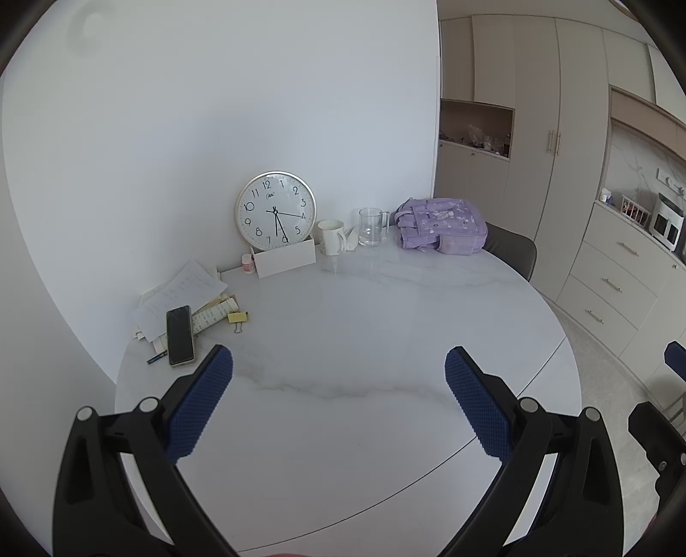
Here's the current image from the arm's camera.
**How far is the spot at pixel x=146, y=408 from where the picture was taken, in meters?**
0.064 meters or so.

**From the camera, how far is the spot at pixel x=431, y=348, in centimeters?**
It's about 54.7 centimeters away.

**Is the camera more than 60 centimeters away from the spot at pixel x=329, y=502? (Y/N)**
N

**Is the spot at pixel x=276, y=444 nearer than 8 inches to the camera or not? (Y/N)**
N

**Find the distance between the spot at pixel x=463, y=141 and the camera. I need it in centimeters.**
Its depth is about 204.4 centimeters.

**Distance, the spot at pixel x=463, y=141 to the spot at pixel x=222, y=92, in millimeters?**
The distance is about 2306 millimeters.

